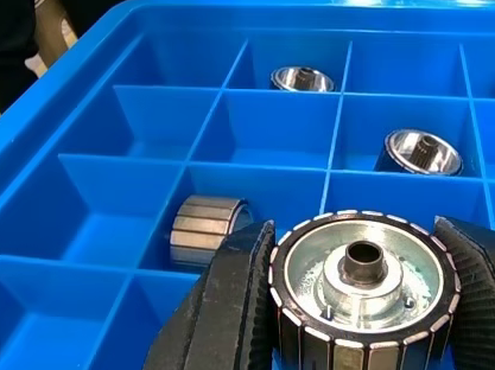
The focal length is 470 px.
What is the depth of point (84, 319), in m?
0.165
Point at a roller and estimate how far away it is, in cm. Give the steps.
Location: (363, 310)
Edges: (277, 314), (454, 314)
Span in pixels = 454 - 277 = 177 px
Real span: about 2.8 cm
Depth = focal length * real span / span in pixels = 470 * 2.8 / 177 = 7.4 cm
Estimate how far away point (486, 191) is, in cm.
16.0
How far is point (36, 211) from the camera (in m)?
0.175
